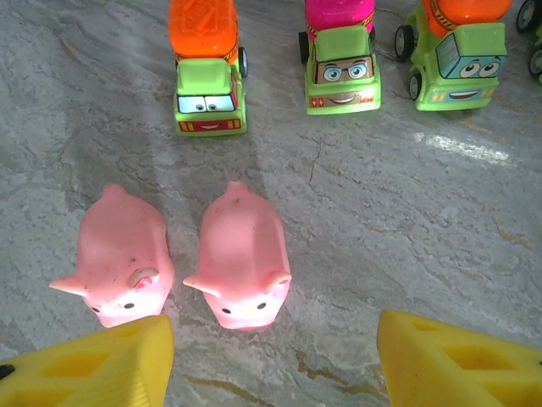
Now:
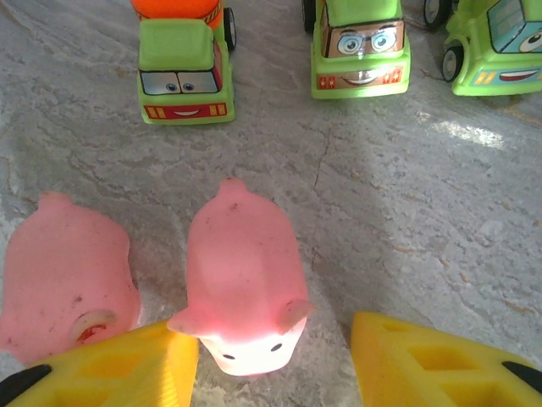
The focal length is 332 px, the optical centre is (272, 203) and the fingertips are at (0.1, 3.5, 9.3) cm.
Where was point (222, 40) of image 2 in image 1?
[237, 72]
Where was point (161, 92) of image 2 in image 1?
[192, 111]
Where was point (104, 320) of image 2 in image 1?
[151, 274]
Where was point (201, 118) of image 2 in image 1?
[221, 130]
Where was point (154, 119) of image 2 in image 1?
[185, 132]
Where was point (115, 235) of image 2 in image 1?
[157, 218]
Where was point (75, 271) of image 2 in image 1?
[131, 240]
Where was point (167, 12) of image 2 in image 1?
[198, 53]
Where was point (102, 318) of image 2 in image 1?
[150, 272]
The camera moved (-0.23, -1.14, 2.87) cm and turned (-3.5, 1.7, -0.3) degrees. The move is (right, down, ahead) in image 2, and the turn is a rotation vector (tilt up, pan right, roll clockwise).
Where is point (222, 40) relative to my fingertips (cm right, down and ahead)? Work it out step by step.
In image 1: (237, 72)
Lens distortion: small
Without the rotation = (237, 72) rotated by (3.5, -1.7, 0.3) degrees = (227, 47)
Disparity in y = 47 - 40 = 7 px, too small to triangulate
Depth ≈ 10.1 cm
Right of the camera = (x - centre x) · depth / focal length = (222 - 272) · 10.1 / 332 = -1.5 cm
Down from the camera = (y - centre y) · depth / focal length = (40 - 203) · 10.1 / 332 = -5.0 cm
Offset = (right, down, depth) - fingertips = (-1.5, -5.0, 10.1) - (0.1, 3.5, 9.3) = (-1.6, -8.5, 0.8) cm
If I closed now, would that point be between the fingertips? no
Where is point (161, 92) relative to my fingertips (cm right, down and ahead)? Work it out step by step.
In image 1: (192, 111)
Lens distortion: small, but the parallax is too slight for a reliable depth
Depth ≈ 9.7 cm
Right of the camera = (x - centre x) · depth / focal length = (161 - 272) · 9.7 / 332 = -3.2 cm
Down from the camera = (y - centre y) · depth / focal length = (92 - 203) · 9.7 / 332 = -3.2 cm
Offset = (right, down, depth) - fingertips = (-3.2, -3.2, 9.7) - (0.1, 3.5, 9.3) = (-3.3, -6.7, 0.4) cm
If I closed now, would that point be between the fingertips? no
